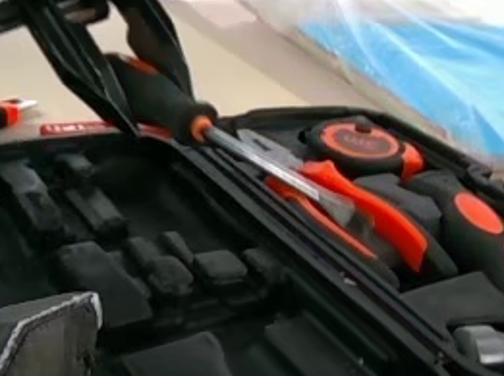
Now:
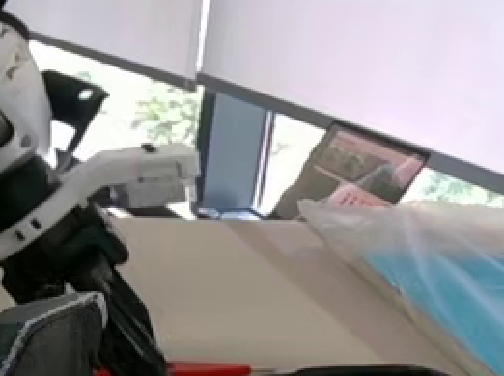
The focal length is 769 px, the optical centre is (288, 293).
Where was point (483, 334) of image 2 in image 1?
[414, 85]
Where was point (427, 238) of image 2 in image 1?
[359, 4]
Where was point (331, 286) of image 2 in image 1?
[267, 53]
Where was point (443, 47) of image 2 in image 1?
out of view
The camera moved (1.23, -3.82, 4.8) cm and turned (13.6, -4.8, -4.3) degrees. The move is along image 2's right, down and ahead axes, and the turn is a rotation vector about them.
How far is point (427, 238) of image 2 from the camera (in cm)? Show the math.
Match in image 1: (359, 4)
Lens distortion: small
Corrected for the turn = (359, 4) rotated by (-13.6, 4.8, 4.3) degrees = (433, 204)
Disparity in y = 204 − 238 = -34 px
Pixels from centre = 204 − 293 = -89 px
Depth = (focal length × move down − pixels from centre × move ahead) / disparity = (769 × (-3.82) − (-89) × 4.8) / (-34) = (-2937.58 − (-427.2)) / (-34) = -2510.38 / (-34) = 73.8 cm
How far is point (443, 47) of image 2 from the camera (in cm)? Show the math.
Match in image 1: out of view, so can't triangulate
Estimated depth ≈ 118.1 cm
